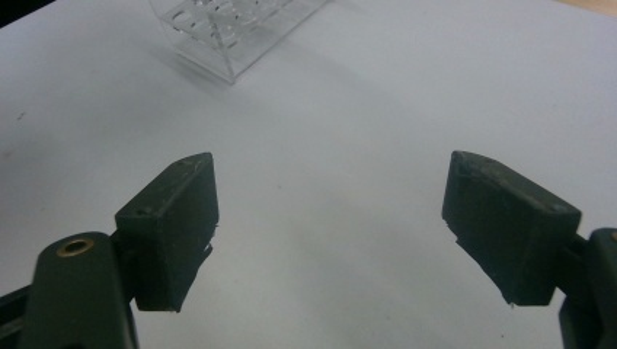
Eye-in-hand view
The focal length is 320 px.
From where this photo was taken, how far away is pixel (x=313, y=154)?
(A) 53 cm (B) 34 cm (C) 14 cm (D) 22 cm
(D) 22 cm
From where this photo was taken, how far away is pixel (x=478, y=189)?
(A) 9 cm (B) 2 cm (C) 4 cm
(A) 9 cm
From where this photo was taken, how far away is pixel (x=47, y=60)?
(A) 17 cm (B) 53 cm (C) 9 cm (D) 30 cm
(D) 30 cm
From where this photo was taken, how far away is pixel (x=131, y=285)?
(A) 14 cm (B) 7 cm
(B) 7 cm
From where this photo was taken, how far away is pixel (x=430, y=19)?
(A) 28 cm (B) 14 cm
(A) 28 cm
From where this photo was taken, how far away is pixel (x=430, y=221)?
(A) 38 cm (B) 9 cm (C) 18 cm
(C) 18 cm
